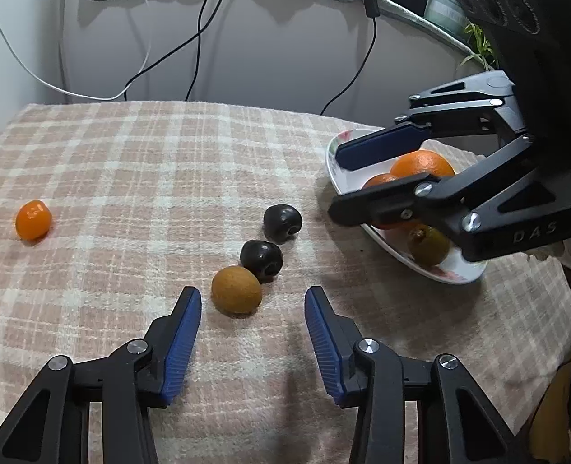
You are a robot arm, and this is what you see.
[INFO] farther-by the point at (345, 54) vs the point at (352, 276) (cm): 22.6
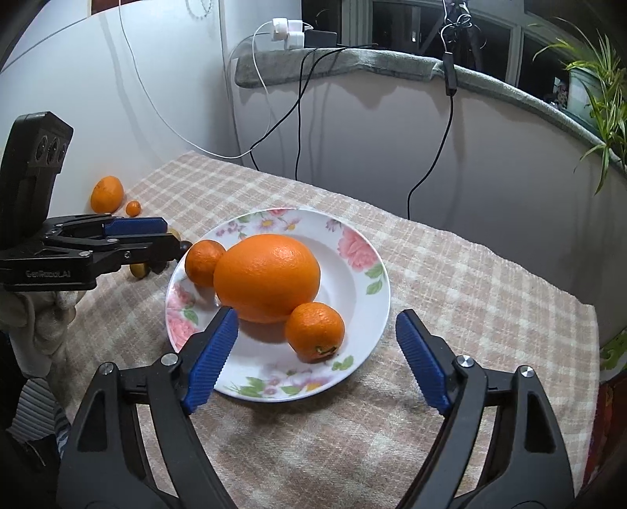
[INFO] farther-by the point at (501, 206) vs the point at (189, 374) (cm): 25.5
